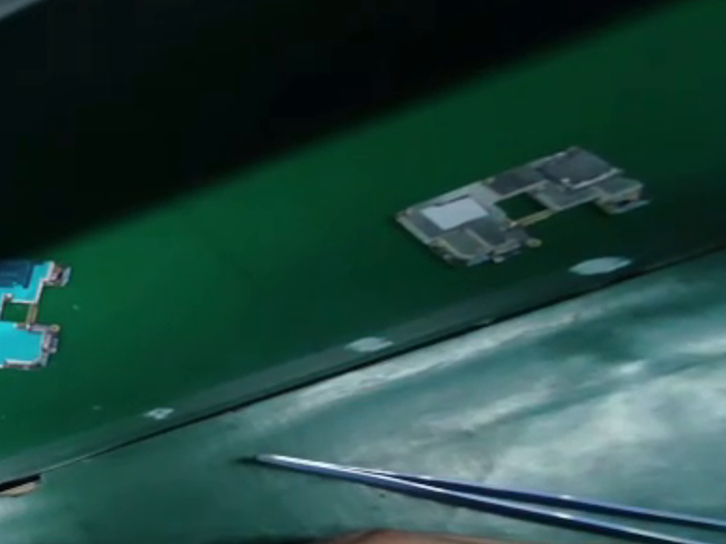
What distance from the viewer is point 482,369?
0.918 feet

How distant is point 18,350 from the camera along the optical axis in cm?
23.8

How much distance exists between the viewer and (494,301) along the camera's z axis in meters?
0.307

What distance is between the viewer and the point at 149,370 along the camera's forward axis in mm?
252

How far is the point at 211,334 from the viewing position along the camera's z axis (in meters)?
0.269

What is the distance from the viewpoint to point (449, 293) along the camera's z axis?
1.000 feet
